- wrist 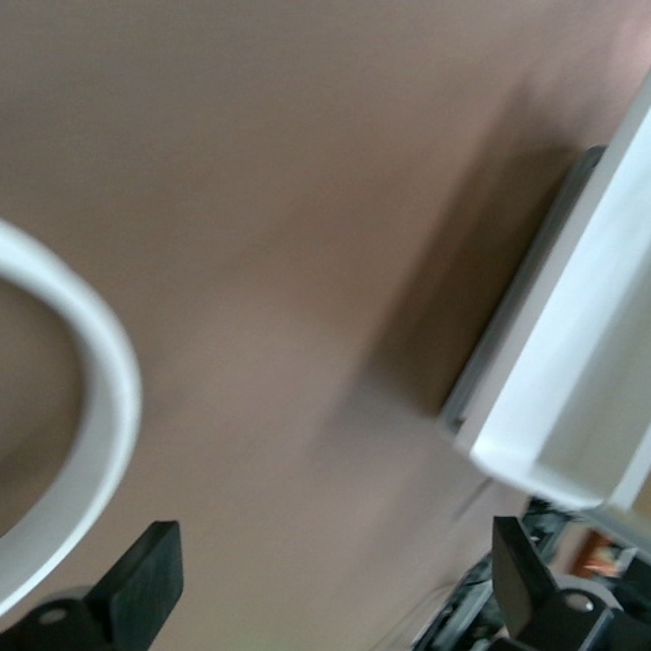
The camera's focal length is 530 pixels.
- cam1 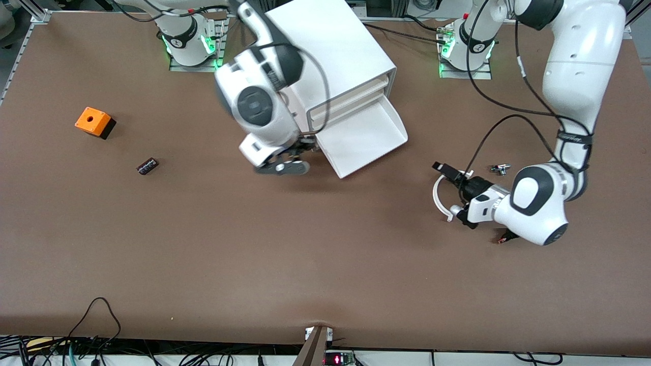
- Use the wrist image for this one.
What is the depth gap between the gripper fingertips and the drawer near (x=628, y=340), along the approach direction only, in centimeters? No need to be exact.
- Close to 26 centimetres.
